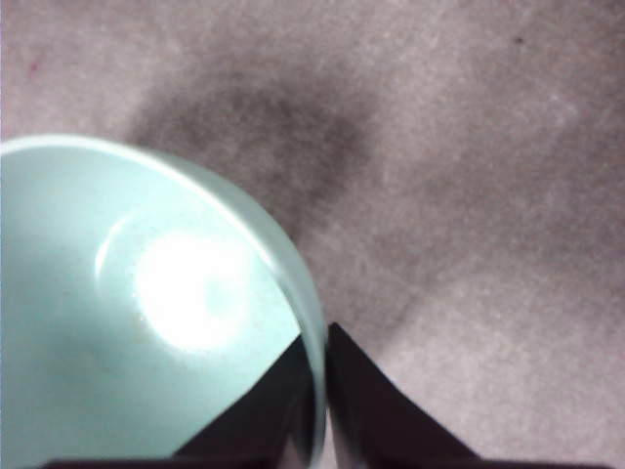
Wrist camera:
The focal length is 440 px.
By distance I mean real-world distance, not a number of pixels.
<question>What is the distance between pixel column 240, row 319 and pixel column 193, row 440, measured point to point?</question>
<answer>About 3.1 in.</answer>
<question>What is the distance between pixel column 207, row 65 and pixel column 338, row 57, measured point to point?</question>
<answer>About 1.7 in.</answer>
<question>What is the distance between pixel column 556, row 131 and pixel column 53, row 397, measured point to point?</question>
<answer>About 6.9 in.</answer>
<question>Say whether pixel column 53, row 397 sits closer to the lens than pixel column 193, row 440 does. Write 1 for yes and 0 for no.</question>
<answer>0</answer>
